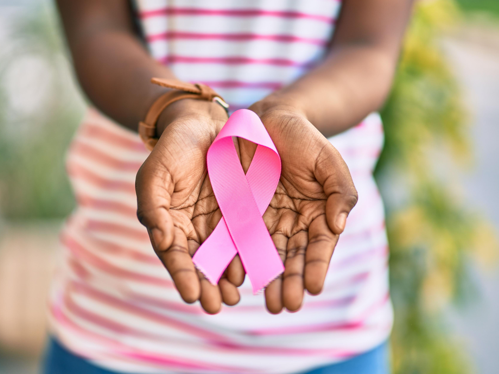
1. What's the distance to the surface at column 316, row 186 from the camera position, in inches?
24.7 in
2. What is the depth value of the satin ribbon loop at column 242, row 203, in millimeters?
642 mm
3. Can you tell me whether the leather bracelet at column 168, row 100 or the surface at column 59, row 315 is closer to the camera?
the leather bracelet at column 168, row 100
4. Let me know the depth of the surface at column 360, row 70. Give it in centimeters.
75.0 cm
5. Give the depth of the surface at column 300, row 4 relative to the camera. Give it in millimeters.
774 mm
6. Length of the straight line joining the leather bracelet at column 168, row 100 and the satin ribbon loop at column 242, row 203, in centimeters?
11.0 cm
